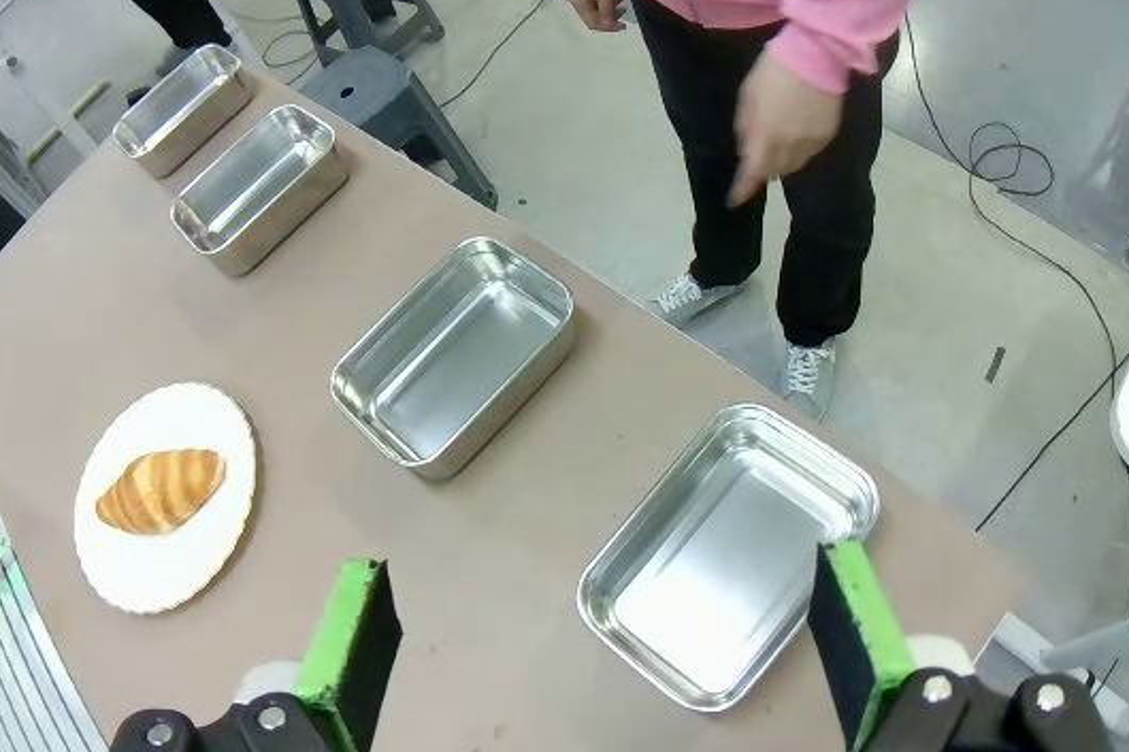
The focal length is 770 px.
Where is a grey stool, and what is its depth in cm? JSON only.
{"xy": [371, 88], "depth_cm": 159.1}
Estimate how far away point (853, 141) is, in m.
0.97
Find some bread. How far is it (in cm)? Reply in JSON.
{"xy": [162, 491], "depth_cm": 59.5}
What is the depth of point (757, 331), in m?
1.58
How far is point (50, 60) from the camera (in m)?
3.08
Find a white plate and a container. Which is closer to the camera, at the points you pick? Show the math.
White plate: at (139, 571), depth ≈ 59.6 cm
Container: at (697, 589), depth ≈ 50.4 cm
Comparison: 50.4 < 59.6
Answer: container
